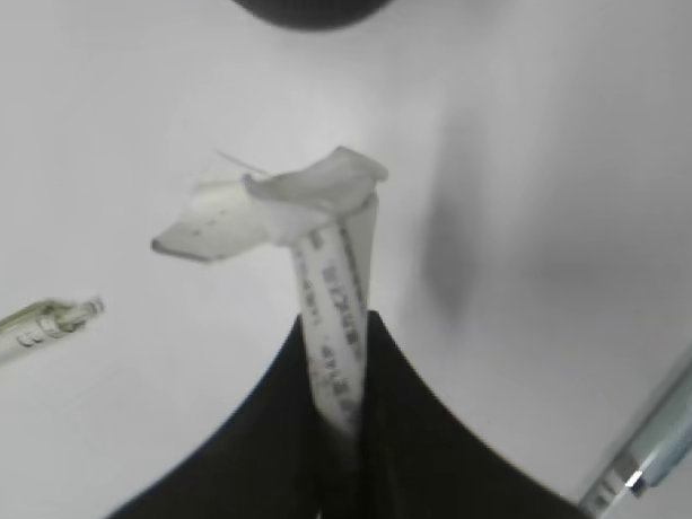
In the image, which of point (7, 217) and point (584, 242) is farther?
point (7, 217)

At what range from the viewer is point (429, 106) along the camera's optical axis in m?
0.171

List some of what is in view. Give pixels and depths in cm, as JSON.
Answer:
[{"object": "waste paper", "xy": [321, 232], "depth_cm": 8.4}]

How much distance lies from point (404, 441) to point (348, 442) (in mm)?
16

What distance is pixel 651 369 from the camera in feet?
0.595

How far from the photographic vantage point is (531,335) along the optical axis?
0.607ft

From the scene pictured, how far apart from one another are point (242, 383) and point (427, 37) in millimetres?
136

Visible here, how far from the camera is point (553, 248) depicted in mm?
177

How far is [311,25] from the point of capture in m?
0.171

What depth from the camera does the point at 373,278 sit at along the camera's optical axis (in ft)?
0.620

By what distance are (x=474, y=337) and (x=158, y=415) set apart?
4.86 inches

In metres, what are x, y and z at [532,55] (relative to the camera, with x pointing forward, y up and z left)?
(0.163, 0.060, -0.055)

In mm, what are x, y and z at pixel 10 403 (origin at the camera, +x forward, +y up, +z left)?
(227, -58, 135)

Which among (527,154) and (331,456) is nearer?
(331,456)

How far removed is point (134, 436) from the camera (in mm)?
220

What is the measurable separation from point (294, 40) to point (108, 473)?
0.181 m

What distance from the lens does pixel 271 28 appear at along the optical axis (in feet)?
0.568

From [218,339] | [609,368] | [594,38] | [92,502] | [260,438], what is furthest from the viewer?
[92,502]
